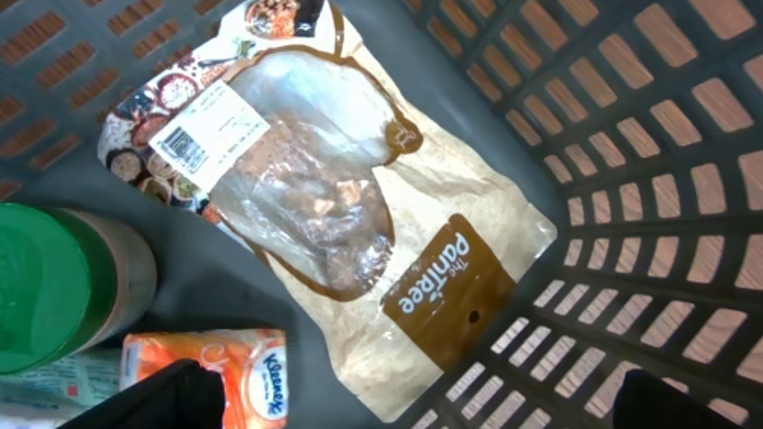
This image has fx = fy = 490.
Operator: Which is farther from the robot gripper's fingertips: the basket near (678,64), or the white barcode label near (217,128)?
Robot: white barcode label
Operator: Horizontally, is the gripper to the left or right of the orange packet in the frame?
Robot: right
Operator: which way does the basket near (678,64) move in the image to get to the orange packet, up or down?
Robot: down
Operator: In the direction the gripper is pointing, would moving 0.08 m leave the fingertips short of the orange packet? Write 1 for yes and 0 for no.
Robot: 1
